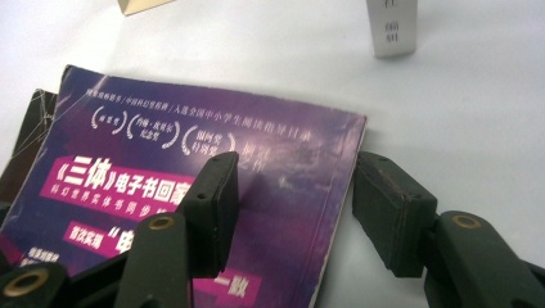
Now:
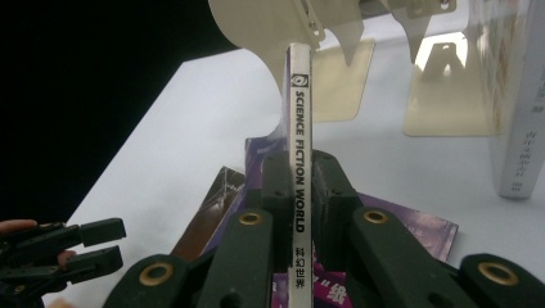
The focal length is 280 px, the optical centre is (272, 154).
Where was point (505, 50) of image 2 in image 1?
out of view
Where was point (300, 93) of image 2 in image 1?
moved
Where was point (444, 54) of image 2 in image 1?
out of view
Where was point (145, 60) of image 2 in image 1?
out of view
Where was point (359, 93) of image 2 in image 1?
out of view
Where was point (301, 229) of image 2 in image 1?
moved
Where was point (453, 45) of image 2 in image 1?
out of view
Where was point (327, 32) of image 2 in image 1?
out of view
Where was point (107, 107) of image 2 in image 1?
out of view
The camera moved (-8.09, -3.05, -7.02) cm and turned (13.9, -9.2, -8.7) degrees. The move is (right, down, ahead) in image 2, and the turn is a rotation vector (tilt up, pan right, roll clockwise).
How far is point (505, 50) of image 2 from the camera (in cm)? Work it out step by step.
Same point in image 1: out of view, so can't triangulate
Estimated depth ≈ 14.1 cm
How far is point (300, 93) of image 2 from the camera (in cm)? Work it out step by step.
Same point in image 1: it moved, so can't triangulate
Estimated depth ≈ 9.6 cm
